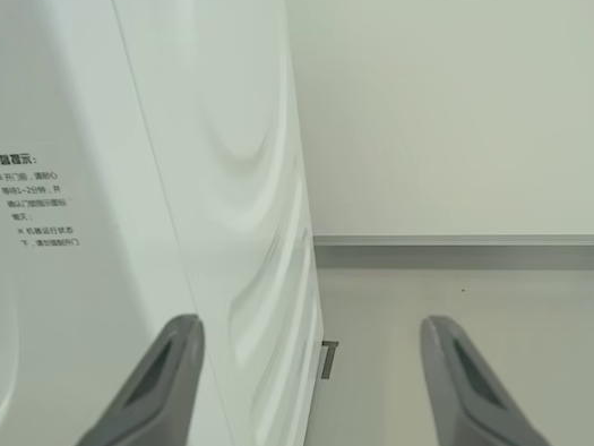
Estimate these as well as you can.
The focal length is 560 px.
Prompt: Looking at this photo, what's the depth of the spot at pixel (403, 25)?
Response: approximately 0.814 m

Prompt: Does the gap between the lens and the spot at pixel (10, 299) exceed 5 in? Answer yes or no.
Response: yes

